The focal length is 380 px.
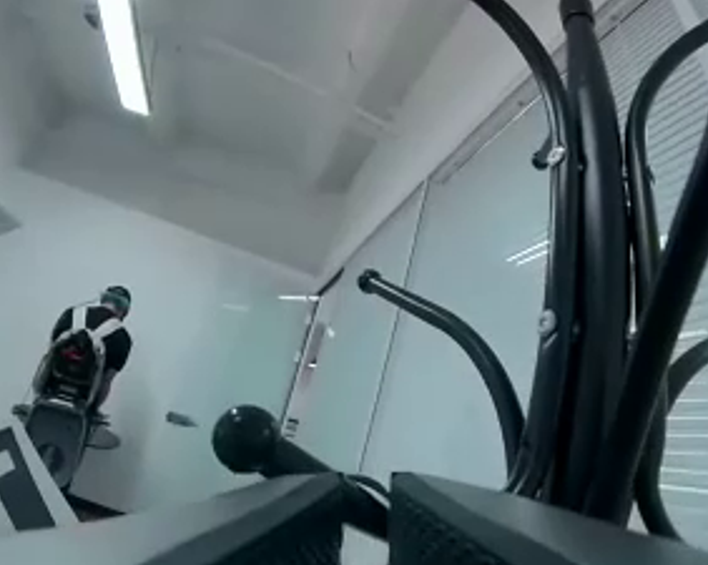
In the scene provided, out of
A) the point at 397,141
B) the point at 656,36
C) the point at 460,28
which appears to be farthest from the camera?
the point at 397,141

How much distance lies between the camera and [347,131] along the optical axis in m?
3.159

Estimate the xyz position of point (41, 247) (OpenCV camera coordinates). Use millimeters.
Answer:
(-2966, -350, 3062)

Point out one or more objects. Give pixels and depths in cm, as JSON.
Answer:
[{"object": "coat rack", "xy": [593, 287], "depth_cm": 16.6}]

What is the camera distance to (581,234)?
0.594ft

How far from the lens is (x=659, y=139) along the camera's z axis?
590mm

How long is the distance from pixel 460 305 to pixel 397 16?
203.8 cm

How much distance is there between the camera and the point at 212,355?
319.7cm

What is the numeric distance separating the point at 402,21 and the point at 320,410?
2.569 meters

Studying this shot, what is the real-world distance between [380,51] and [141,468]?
12.396ft

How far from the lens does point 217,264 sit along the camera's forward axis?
134.14 inches

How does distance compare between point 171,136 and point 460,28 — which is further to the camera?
point 171,136

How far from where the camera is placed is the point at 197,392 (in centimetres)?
308.8

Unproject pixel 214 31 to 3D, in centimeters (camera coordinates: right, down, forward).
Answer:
(-105.5, -187.5, 248.8)

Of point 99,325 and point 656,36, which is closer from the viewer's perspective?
point 656,36

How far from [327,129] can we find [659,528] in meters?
3.405

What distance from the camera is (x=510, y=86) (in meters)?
1.251

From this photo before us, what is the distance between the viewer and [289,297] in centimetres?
347.7
